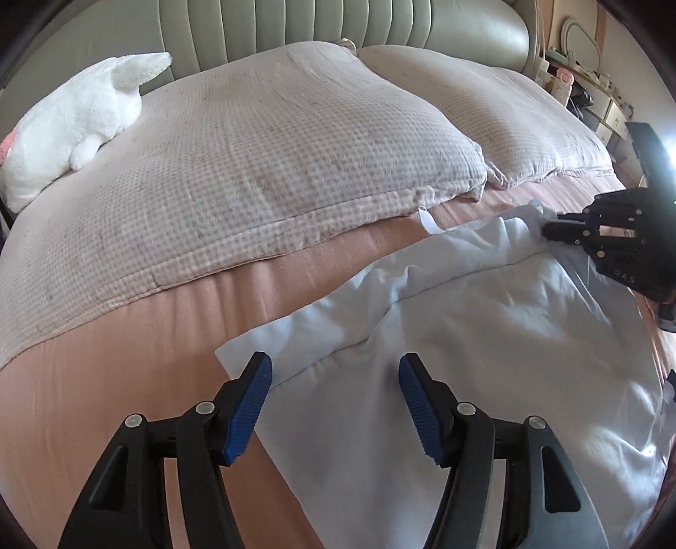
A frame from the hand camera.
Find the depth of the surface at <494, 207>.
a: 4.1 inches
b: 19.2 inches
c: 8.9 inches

c

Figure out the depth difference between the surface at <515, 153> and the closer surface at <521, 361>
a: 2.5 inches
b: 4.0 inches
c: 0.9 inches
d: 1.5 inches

b

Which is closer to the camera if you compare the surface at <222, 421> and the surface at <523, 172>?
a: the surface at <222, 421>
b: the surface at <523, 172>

a

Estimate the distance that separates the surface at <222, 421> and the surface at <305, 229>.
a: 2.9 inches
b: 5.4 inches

b

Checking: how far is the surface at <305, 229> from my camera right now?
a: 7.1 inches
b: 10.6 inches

a

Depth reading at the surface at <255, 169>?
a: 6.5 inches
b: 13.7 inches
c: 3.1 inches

a

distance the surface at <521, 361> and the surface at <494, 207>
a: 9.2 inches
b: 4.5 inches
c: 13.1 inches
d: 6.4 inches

d

